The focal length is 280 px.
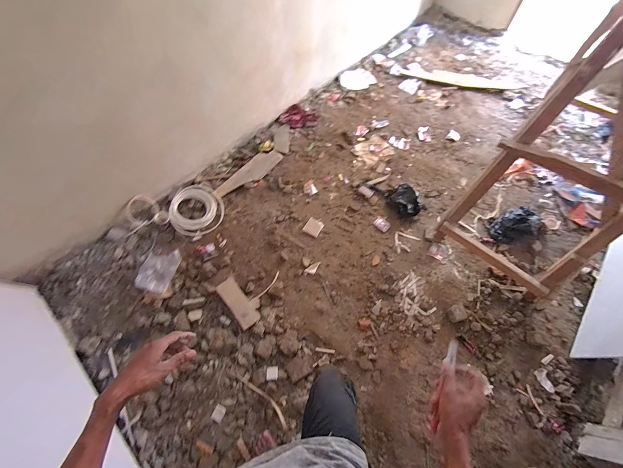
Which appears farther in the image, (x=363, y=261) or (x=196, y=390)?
(x=363, y=261)

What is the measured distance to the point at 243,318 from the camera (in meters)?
1.47

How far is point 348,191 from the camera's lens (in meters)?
1.88

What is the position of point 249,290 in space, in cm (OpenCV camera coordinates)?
(-34.3, 31.3, 156.3)

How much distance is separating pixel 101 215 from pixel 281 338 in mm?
1193

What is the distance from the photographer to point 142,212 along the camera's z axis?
1675 millimetres

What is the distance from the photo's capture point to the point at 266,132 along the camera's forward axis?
2.06 metres

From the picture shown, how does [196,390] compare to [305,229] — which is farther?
[305,229]

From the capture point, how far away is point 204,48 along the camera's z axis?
58.43 inches

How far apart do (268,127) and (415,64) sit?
143.8 centimetres

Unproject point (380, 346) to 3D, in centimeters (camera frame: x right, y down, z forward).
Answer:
(34.8, 56.7, 142.8)

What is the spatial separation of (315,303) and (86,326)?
116.2 centimetres

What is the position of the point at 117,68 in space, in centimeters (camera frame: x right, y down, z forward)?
(-83.0, -70.5, 120.6)

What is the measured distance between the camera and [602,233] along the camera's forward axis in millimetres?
1140

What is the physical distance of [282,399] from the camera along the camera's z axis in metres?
1.30

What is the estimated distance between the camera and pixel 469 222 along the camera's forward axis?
179.7 cm

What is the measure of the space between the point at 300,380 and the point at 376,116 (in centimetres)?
191.5

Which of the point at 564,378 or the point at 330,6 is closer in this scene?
the point at 564,378

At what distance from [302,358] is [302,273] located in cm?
45.1

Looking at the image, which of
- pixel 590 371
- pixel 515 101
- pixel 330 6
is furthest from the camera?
pixel 515 101

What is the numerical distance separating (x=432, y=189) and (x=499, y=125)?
0.86m

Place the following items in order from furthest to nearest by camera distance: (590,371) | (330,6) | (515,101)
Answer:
(515,101), (330,6), (590,371)

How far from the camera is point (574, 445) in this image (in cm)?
117.5
